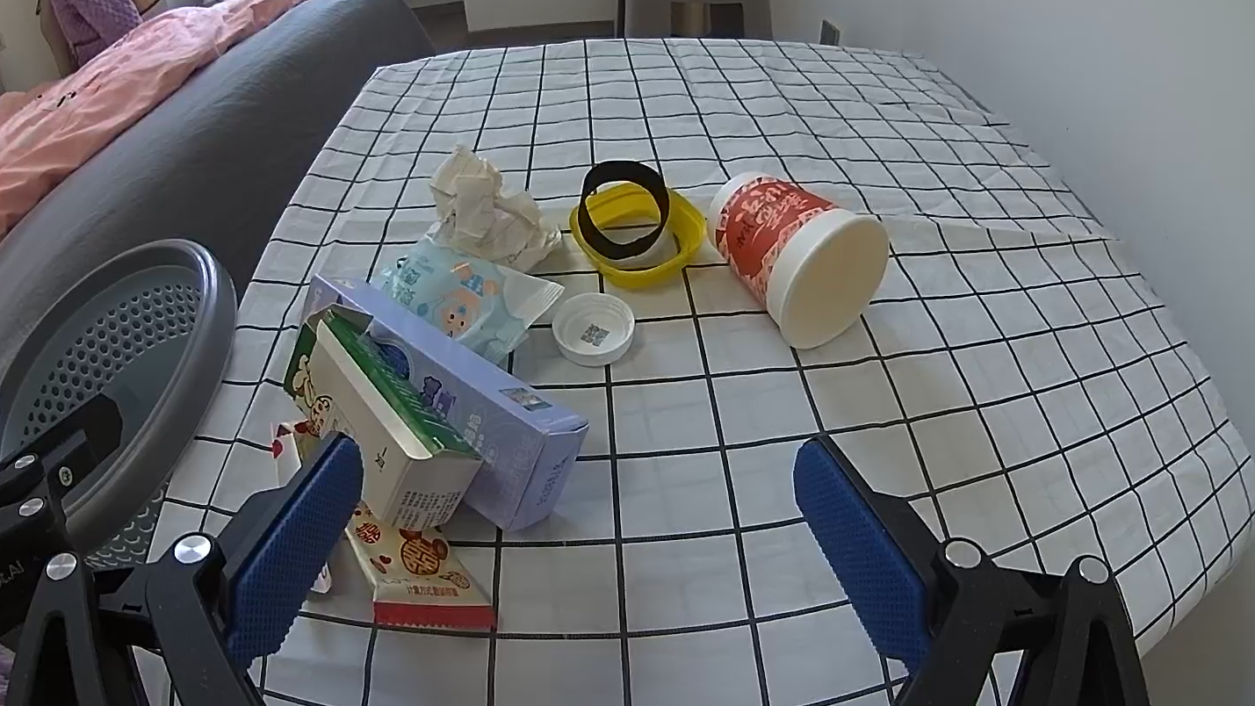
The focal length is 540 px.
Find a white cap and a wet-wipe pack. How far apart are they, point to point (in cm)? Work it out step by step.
White cap: at (595, 327), depth ≈ 27.3 cm
Wet-wipe pack: at (479, 303), depth ≈ 24.9 cm
Difference across the image ≈ 5.7 cm
Depth difference = 27.3 − 24.9 = 2.4 cm
Total distance = √(difference across the image² + depth difference²) = √(5.7² + 2.4²) = 6.2 cm
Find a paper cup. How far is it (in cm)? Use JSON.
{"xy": [805, 255], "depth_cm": 21.5}
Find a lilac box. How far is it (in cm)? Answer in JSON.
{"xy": [527, 437], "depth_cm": 17.5}
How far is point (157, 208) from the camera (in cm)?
45.9
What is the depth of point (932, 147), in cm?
39.2
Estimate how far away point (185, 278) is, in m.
0.33
